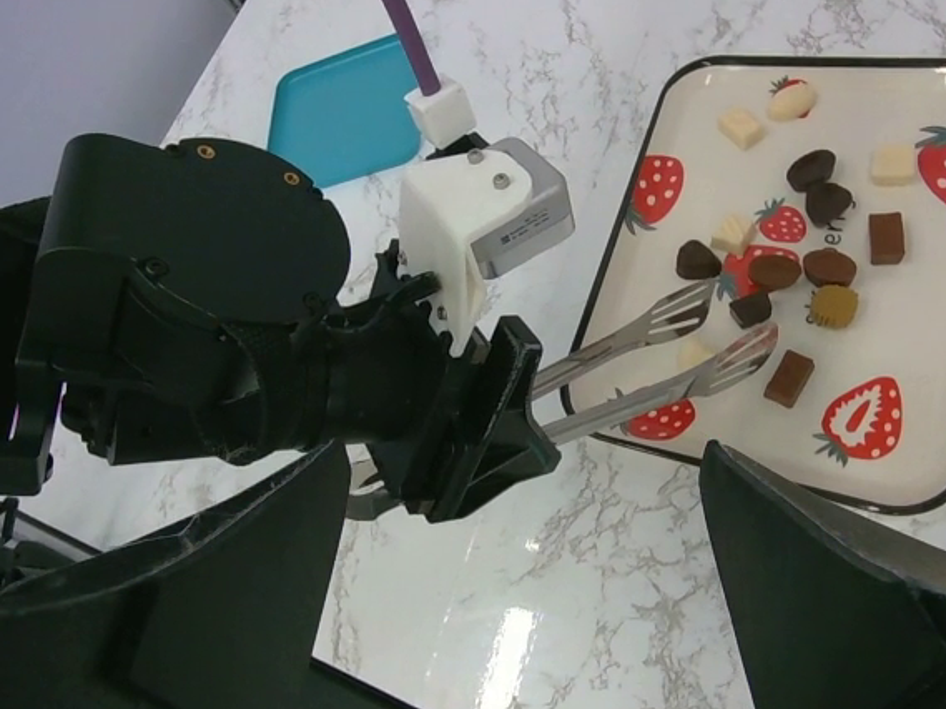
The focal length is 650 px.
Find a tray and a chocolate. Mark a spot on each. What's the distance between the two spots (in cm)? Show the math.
Tray: pixel (931, 277), depth: about 44.2 cm
Chocolate: pixel (886, 237), depth: about 44.8 cm
Offset in the image plane: about 4.0 cm
Depth offset = 44.8 - 44.2 = 0.6 cm
Distance = sqrt(offset in the image plane^2 + depth offset^2) = sqrt(4.0^2 + 0.6^2) = 4.0 cm
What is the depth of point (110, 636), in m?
0.065
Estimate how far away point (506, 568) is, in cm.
46.3
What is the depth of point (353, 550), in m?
0.508
